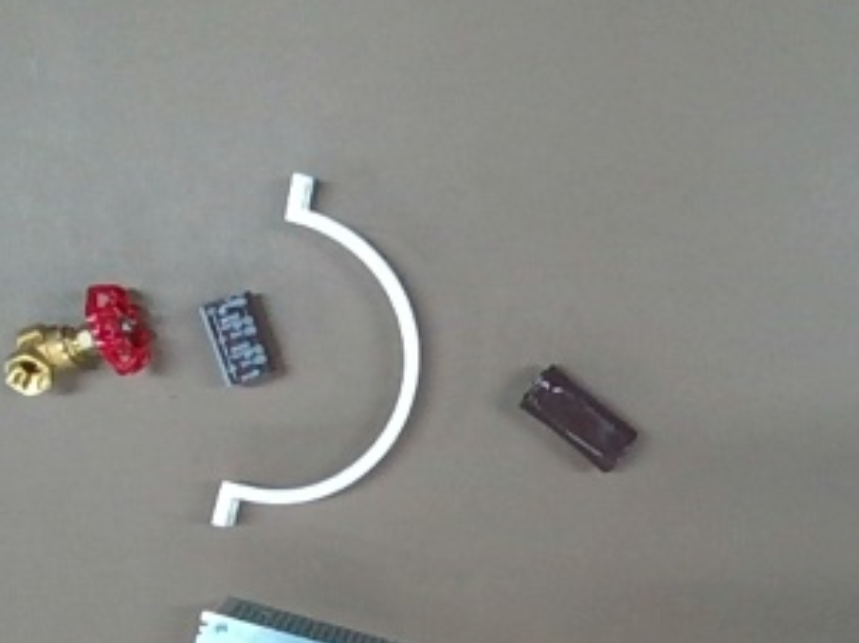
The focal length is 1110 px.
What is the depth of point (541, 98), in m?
0.59
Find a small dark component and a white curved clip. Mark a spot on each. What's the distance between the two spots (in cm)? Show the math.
Small dark component: pixel (558, 402), depth: about 60.0 cm
White curved clip: pixel (300, 211), depth: about 59.2 cm
Gap across the image: about 17.3 cm
Depth gap = 60.0 - 59.2 = 0.8 cm
Straight-line distance = sqrt(gap across the image^2 + depth gap^2) = sqrt(17.3^2 + 0.8^2) = 17.3 cm
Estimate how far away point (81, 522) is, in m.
0.64
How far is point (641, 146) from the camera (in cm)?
59.6
